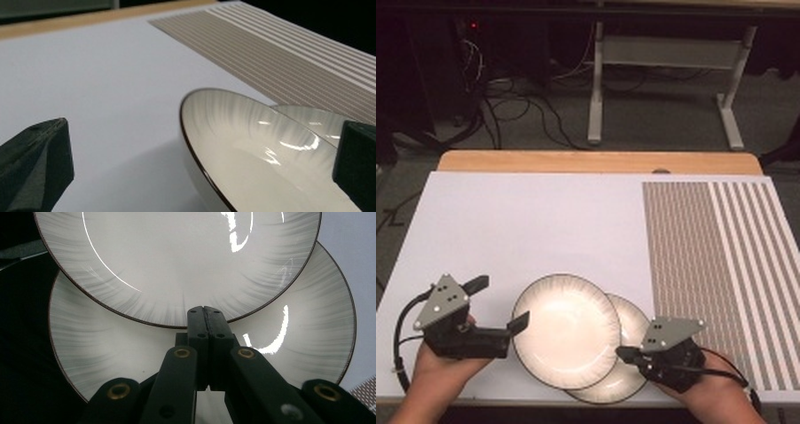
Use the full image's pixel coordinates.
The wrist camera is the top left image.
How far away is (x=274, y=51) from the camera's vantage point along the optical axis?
0.459 m

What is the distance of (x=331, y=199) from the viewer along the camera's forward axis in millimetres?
218

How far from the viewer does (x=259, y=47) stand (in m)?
0.466

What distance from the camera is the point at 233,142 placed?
8.57 inches

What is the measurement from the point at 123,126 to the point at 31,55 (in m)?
0.187

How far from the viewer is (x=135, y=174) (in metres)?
0.222

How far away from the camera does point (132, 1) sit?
5.786 feet

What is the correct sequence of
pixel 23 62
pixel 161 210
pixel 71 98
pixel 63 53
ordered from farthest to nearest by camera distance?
pixel 63 53
pixel 23 62
pixel 71 98
pixel 161 210

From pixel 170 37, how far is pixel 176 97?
0.554 feet

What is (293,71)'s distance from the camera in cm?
41.4

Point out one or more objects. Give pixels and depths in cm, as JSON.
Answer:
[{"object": "white sheet", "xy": [38, 85], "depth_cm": 29.8}]

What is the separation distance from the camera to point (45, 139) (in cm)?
7.1

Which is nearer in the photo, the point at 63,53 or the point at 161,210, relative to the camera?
the point at 161,210

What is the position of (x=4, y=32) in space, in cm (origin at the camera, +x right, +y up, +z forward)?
(-27.8, 11.2, 38.9)

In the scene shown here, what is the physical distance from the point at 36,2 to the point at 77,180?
1.599m

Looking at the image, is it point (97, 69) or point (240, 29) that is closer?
point (97, 69)

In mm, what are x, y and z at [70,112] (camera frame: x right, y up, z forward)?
(-122, -6, 270)

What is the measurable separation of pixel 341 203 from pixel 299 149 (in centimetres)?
5.2
